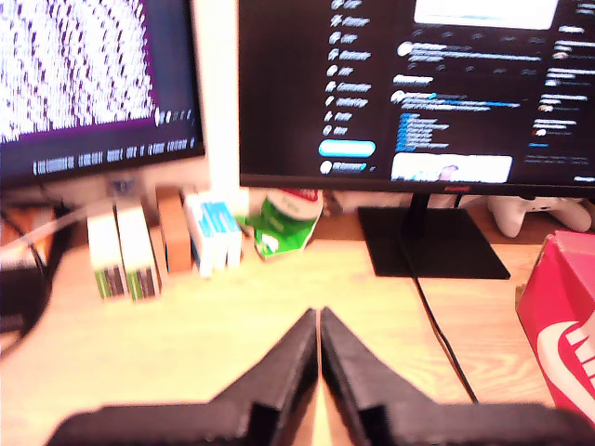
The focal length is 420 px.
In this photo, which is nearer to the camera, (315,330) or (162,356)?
(315,330)

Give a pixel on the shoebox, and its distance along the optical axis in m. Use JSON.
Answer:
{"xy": [562, 345], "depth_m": 0.418}

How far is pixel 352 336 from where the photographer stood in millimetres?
109

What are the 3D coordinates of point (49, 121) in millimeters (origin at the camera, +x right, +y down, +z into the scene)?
(-265, -114, 434)

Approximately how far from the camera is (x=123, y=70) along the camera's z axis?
1.490 feet

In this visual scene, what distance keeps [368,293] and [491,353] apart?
0.507ft

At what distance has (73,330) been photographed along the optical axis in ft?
1.50

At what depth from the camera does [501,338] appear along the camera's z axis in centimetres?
48.5

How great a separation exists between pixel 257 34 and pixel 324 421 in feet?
1.29

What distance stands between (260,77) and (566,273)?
380 millimetres

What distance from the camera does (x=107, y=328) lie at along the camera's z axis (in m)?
0.46

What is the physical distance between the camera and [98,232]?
0.53m

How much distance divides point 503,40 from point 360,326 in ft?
1.17

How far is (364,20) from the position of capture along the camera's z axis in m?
0.45

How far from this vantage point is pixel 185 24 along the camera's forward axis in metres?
0.47

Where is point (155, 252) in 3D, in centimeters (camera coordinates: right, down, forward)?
(-21.1, 2.9, 58.5)

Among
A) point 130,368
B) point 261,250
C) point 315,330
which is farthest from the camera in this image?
point 261,250

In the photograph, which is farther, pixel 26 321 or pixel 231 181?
pixel 231 181
